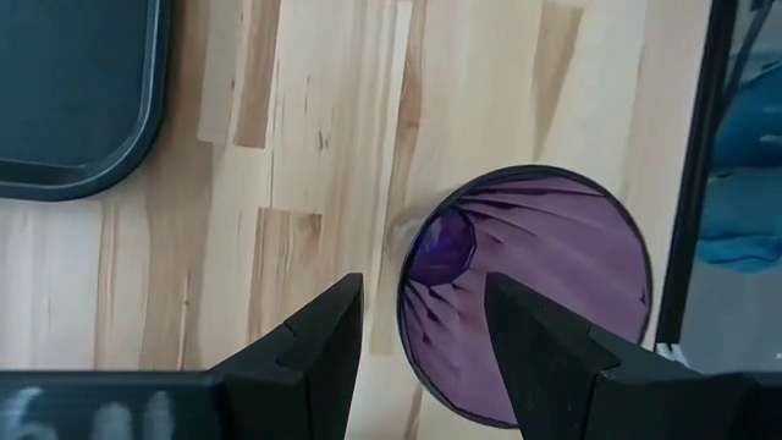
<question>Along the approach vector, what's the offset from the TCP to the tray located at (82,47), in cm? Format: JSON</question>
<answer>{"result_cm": 18.3}</answer>
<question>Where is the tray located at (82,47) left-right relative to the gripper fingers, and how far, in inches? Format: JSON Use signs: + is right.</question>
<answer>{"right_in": -8.4}</answer>
